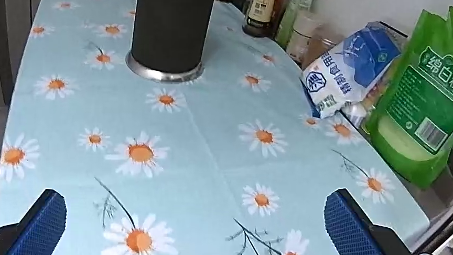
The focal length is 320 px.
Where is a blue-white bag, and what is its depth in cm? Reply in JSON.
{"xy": [348, 73], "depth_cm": 46.5}
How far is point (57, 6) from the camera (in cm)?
61.5
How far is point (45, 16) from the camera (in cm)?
56.8
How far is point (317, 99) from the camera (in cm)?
47.0
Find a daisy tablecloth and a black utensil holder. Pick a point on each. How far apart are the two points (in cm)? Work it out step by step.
Daisy tablecloth: pixel (196, 151), depth ≈ 35.3 cm
Black utensil holder: pixel (173, 18), depth ≈ 40.9 cm
Difference across the image ≈ 16.6 cm
Depth difference = 40.9 − 35.3 = 5.6 cm
Total distance = √(difference across the image² + depth difference²) = √(16.6² + 5.6²) = 17.5 cm
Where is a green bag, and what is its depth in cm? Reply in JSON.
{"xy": [443, 94], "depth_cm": 33.2}
